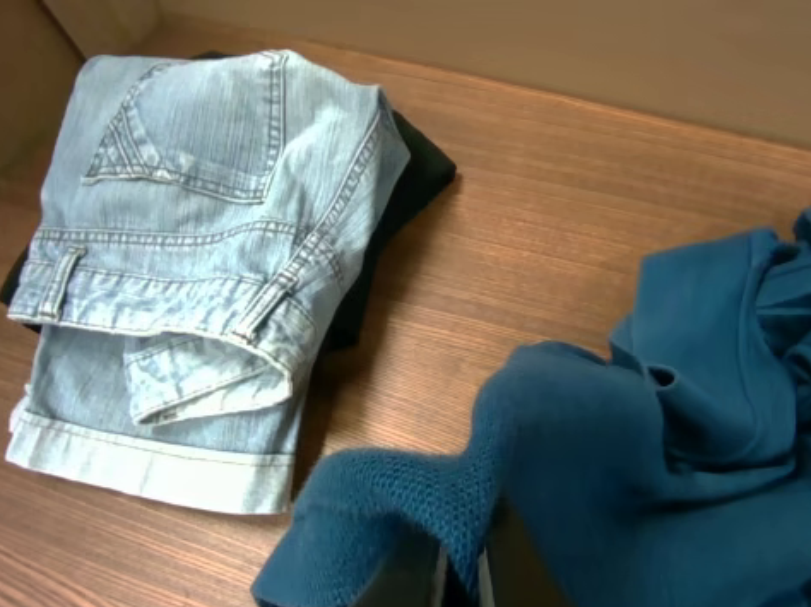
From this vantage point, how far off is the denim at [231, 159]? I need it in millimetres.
371
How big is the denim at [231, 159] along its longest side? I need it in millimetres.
296
